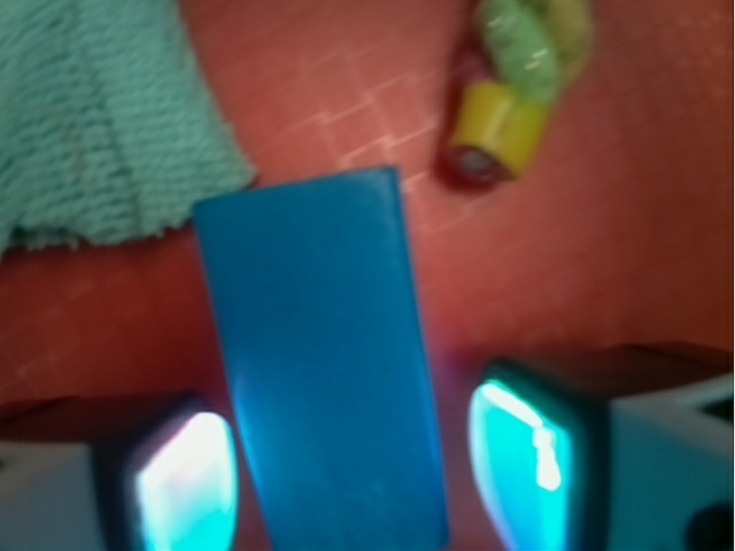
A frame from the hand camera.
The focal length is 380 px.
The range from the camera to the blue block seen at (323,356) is 2 inches.
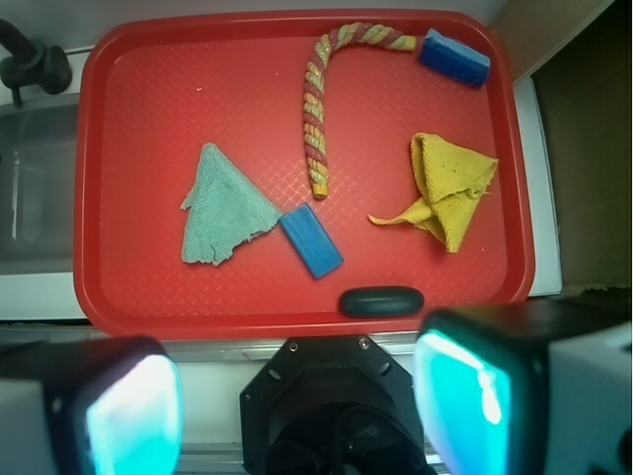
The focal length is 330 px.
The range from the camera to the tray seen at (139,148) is 12 inches.
